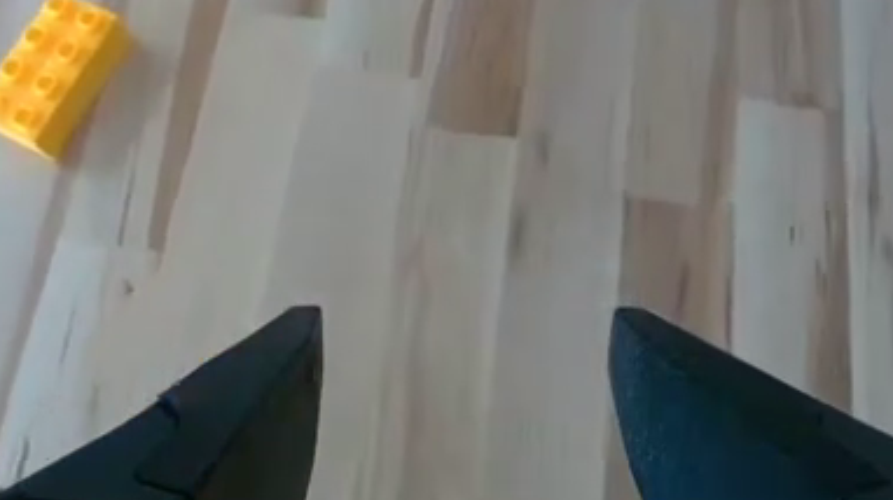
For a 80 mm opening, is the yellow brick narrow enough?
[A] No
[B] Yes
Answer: B
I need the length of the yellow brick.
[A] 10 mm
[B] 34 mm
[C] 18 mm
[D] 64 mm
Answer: D
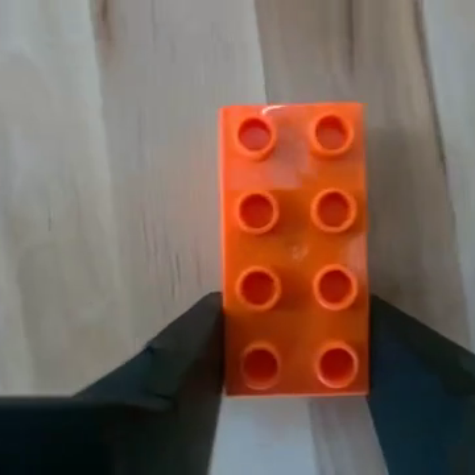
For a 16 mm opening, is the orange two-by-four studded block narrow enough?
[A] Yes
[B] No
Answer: B
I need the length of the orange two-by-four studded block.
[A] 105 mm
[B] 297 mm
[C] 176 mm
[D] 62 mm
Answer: D
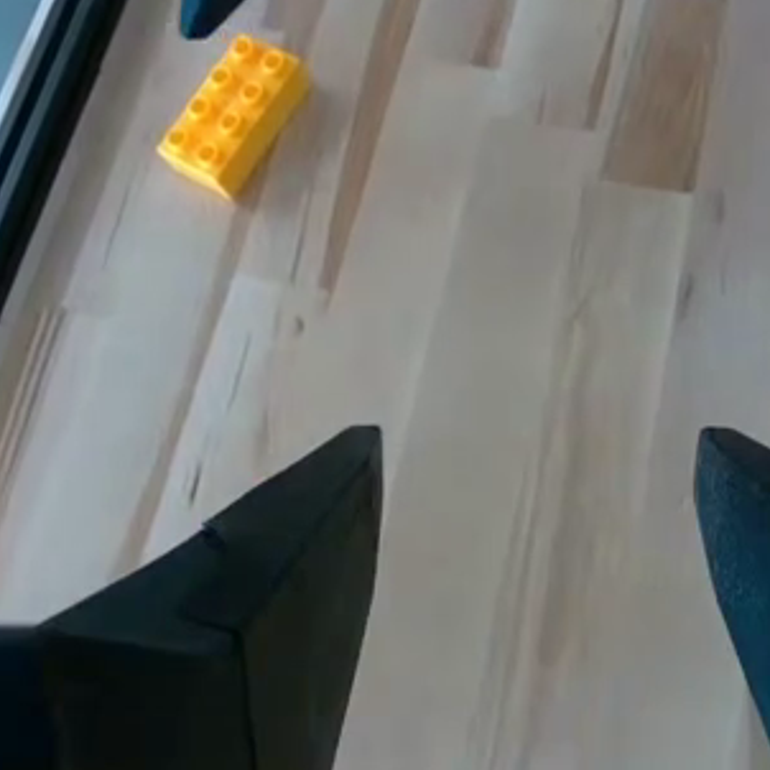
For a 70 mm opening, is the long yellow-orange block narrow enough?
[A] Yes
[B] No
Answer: A
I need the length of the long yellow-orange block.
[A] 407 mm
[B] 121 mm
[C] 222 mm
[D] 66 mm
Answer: D
